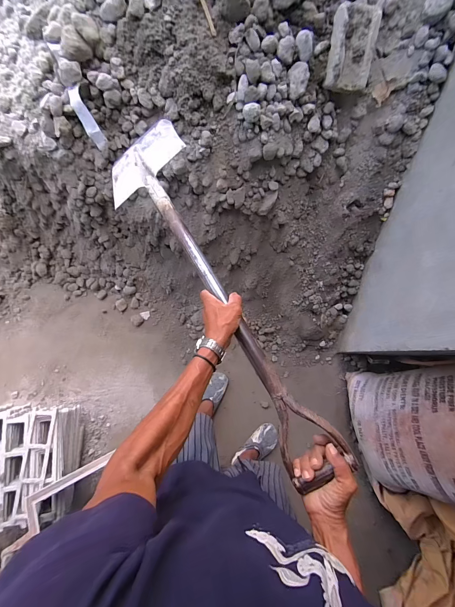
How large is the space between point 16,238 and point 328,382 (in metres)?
1.692

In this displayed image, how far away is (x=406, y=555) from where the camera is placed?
1.244 metres

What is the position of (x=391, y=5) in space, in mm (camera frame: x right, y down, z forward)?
(473, -857, 767)

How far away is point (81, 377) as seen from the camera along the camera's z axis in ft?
4.276

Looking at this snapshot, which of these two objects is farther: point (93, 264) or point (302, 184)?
point (93, 264)

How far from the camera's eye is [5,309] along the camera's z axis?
1.354 meters

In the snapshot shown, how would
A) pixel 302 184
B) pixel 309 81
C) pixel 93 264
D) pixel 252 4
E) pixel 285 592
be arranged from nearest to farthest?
pixel 285 592 < pixel 252 4 < pixel 309 81 < pixel 302 184 < pixel 93 264

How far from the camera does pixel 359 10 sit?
2.476 feet

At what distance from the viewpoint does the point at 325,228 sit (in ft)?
3.629

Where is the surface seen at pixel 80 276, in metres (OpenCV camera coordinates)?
(-0.746, -0.135, 1.350)

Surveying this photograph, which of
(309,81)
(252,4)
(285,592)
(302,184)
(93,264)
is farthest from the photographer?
(93,264)

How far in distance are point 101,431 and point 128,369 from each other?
0.997ft

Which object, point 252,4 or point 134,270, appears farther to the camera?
point 134,270

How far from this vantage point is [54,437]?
1.017 m

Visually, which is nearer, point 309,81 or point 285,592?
point 285,592

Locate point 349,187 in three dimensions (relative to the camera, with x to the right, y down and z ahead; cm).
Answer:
(46.9, -44.7, 102.6)

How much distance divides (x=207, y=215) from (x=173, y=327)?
60.2 cm

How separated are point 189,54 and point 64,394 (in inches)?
56.27

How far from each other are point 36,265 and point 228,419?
4.056 ft

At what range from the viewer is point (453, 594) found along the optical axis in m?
1.163

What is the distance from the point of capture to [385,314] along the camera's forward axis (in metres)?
1.031

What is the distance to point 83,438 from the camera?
3.939 feet

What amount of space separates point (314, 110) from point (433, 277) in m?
0.654
